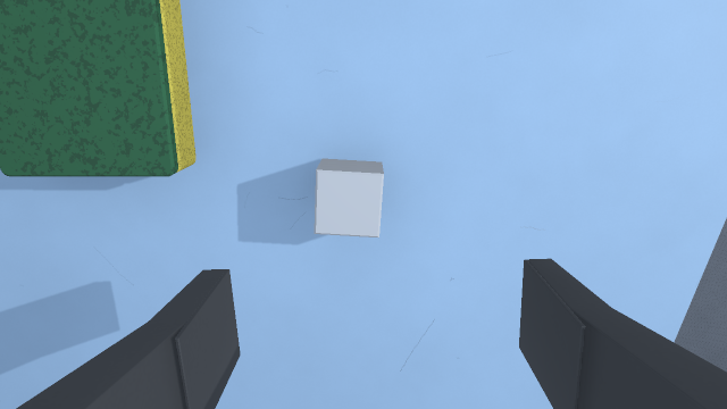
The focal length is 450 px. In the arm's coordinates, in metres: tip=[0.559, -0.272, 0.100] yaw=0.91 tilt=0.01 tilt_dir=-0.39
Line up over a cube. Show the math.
Cube: pixel (349, 198)
Spot straight below the gripper: (373, 212)
Error right in the image ≈ -0.010 m
Error up in the image ≈ 0.006 m
Image right, in the arm's axes = (cos(yaw), sin(yaw)) = (cos(0.91), sin(0.91)) = (0.614, 0.790)
Image up, in the arm's axes = (-sin(yaw), cos(yaw)) = (-0.790, 0.614)
Move = error right · image right + error up · image up = -0.010 · (0.614, 0.790) + 0.006 · (-0.790, 0.614) = (-0.011, -0.004) m
Goal = tip + move = (0.559, -0.272) + (-0.011, -0.004) = (0.548, -0.276) m
Length of the move = √((-0.011)² + (-0.004)²) = 0.012 m
Lined up before moving (within 0.02 m)? 0.012 < 0.02, so yes
